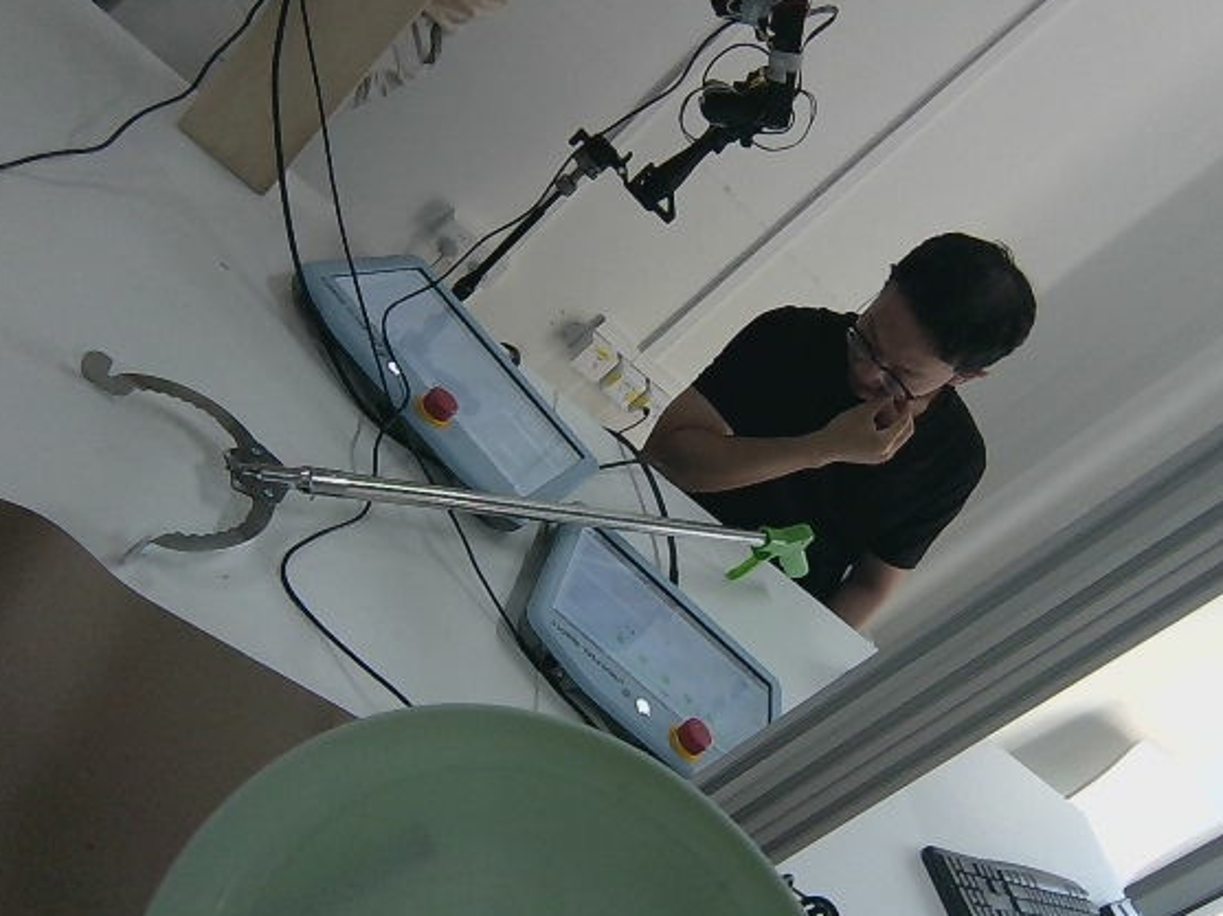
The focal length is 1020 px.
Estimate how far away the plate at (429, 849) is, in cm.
24.3
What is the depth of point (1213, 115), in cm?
233.9
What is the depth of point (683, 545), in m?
1.192
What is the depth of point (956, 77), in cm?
227.3
